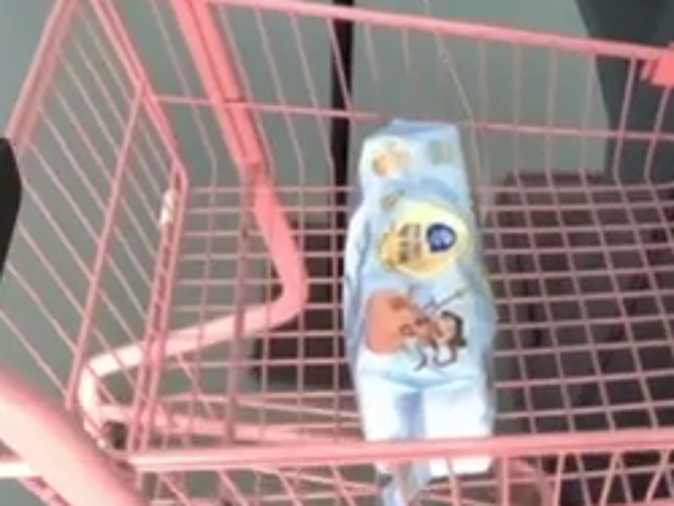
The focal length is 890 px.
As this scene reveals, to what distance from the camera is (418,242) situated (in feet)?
1.736

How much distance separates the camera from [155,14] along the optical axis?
1.735 meters

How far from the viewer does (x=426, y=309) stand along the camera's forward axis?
497mm

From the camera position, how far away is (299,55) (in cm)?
166.9

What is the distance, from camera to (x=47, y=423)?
12.50 inches

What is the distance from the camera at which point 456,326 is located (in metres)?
0.489

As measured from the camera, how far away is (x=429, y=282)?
0.510 metres
